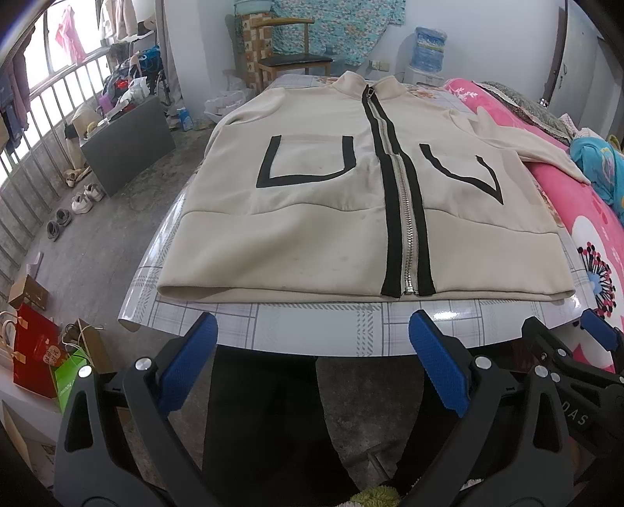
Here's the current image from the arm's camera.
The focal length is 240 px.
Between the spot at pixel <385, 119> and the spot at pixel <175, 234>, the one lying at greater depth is the spot at pixel <385, 119>.
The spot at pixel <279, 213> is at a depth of 21cm.
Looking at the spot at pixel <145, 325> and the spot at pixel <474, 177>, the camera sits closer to the spot at pixel <145, 325>.
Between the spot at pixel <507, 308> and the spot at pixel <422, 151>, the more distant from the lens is the spot at pixel <422, 151>.
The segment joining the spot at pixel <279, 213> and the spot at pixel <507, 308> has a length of 23cm.
